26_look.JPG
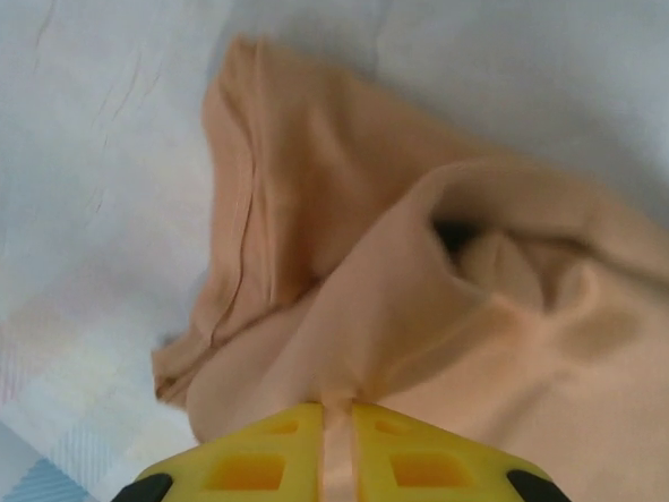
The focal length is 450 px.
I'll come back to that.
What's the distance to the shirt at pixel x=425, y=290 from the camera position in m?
~0.094 metres
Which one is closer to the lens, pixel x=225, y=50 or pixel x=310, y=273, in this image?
pixel x=225, y=50
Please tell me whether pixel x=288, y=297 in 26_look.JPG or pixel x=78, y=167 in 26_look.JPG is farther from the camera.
pixel x=78, y=167 in 26_look.JPG
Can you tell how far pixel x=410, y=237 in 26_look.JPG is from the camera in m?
~0.096 metres
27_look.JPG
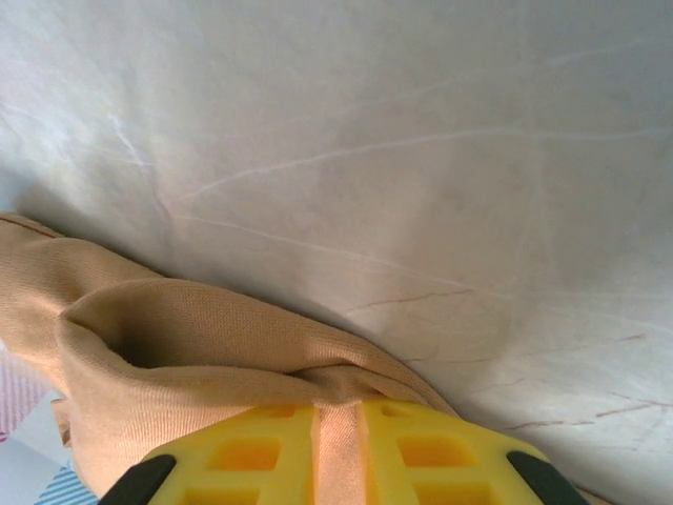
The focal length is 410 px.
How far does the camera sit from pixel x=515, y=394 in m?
~0.078 metres
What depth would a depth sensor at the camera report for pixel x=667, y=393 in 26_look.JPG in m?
~0.102 metres
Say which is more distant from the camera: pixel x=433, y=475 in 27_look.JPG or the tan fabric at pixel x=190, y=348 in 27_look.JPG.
the tan fabric at pixel x=190, y=348 in 27_look.JPG
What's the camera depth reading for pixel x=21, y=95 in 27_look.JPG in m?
~0.069 metres
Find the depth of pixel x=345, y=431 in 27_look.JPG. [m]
~0.086 metres
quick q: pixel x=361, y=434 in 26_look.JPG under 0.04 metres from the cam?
no
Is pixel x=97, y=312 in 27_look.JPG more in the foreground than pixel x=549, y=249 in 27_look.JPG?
no
